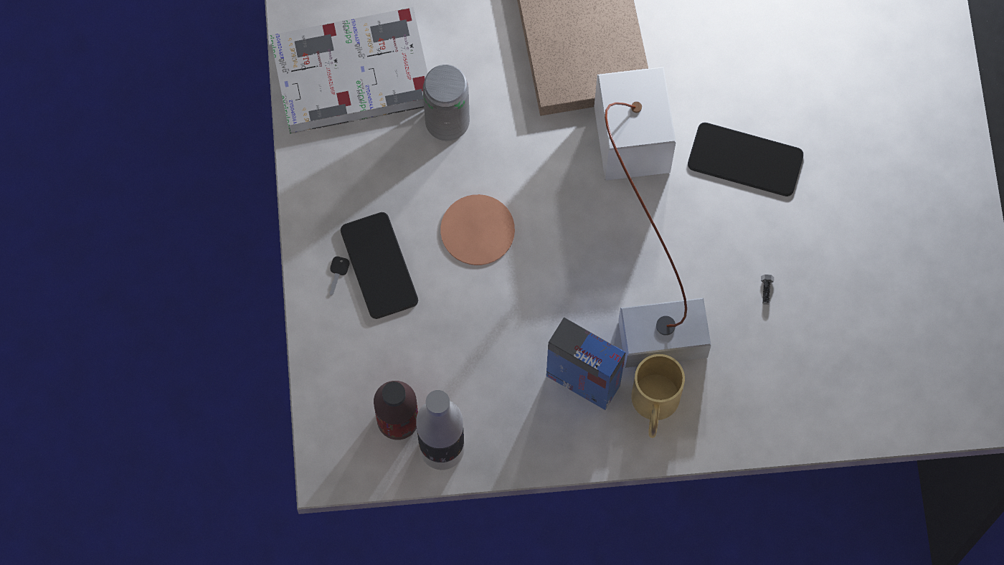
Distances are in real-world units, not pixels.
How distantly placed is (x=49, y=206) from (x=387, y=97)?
3.593 ft

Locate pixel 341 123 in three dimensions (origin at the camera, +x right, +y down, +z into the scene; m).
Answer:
(-0.224, -0.221, 3.388)

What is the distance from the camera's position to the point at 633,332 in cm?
322.9

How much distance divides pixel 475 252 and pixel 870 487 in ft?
3.549

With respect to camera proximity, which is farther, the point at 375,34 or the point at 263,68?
the point at 263,68

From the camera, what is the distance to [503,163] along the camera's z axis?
3.370 meters

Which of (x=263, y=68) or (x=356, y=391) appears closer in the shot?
(x=356, y=391)

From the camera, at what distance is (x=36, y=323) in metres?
4.185

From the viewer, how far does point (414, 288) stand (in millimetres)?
3305

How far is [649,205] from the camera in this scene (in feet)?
10.992

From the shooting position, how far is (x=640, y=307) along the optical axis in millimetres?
3240

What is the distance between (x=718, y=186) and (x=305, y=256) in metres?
0.577

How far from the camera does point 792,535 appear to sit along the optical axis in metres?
4.067

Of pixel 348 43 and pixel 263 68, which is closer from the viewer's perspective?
pixel 348 43

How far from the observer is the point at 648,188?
3.358 meters

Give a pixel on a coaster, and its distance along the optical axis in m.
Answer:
(477,229), 3.335 m

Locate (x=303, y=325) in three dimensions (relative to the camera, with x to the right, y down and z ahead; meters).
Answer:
(-0.269, 0.058, 3.296)

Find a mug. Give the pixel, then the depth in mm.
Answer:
[657, 388], 3263 mm

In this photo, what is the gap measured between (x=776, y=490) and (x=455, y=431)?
3.721 ft
